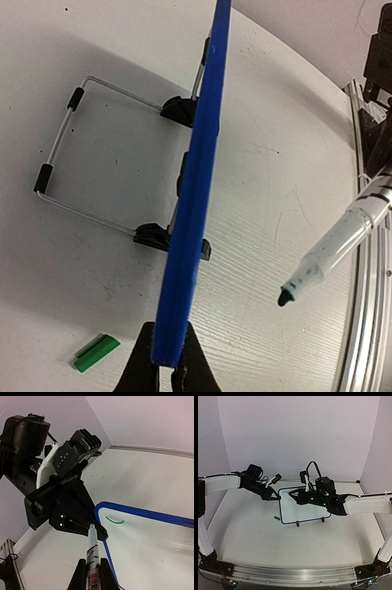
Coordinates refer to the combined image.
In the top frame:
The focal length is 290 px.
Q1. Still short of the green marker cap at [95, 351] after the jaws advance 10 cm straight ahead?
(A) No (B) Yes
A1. (A)

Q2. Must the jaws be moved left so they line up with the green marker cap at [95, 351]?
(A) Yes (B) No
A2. (A)

